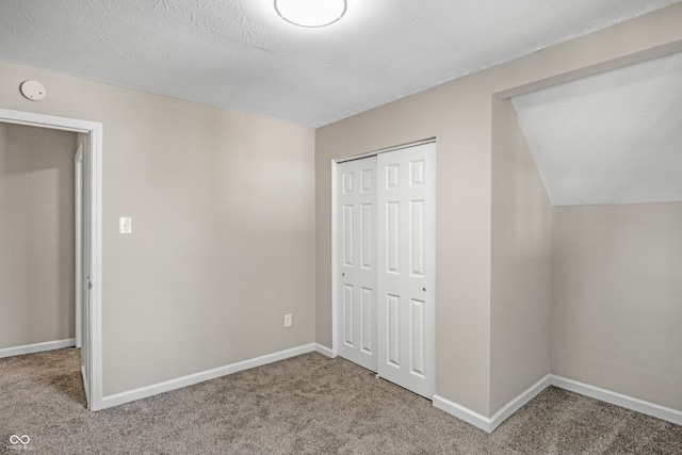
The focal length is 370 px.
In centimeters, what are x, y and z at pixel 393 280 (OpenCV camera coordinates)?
(45, 45, 311)

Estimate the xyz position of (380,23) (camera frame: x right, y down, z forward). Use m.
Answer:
(0.20, -1.03, 1.86)

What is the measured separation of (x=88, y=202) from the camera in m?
2.74

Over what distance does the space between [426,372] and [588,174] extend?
191 cm

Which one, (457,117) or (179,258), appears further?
(179,258)

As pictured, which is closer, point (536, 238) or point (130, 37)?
point (130, 37)

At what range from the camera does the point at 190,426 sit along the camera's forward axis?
96.8 inches

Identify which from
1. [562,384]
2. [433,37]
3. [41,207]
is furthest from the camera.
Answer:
[41,207]

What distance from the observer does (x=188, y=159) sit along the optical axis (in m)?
3.07

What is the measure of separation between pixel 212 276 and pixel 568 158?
9.78ft

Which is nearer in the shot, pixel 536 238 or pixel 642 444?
pixel 642 444

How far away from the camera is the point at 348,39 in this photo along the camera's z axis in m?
2.03

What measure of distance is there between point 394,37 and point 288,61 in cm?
69

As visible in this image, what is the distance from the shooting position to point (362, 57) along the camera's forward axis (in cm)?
224

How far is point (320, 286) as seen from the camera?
387 cm

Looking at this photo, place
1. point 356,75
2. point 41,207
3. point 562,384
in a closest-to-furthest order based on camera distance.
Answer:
point 356,75 → point 562,384 → point 41,207

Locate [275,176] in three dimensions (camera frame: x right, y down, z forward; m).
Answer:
(-0.64, -0.50, 3.62)

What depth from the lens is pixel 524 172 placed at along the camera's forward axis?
2738mm

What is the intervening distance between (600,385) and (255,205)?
3.23 meters

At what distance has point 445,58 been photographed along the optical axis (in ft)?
7.39

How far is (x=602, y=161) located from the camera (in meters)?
2.57

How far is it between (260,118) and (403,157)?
144cm

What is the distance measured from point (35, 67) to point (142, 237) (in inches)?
50.8
